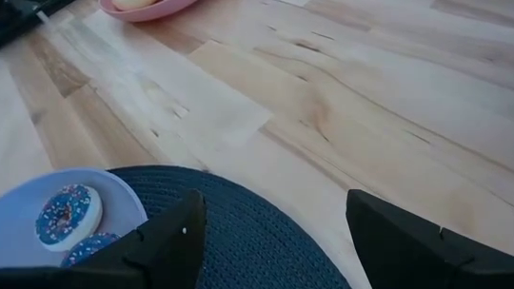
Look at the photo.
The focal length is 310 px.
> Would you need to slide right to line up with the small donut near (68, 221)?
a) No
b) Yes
a) No
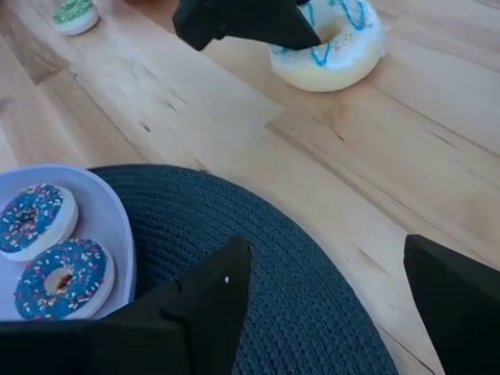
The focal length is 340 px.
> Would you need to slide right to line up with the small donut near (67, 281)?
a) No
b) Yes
a) No
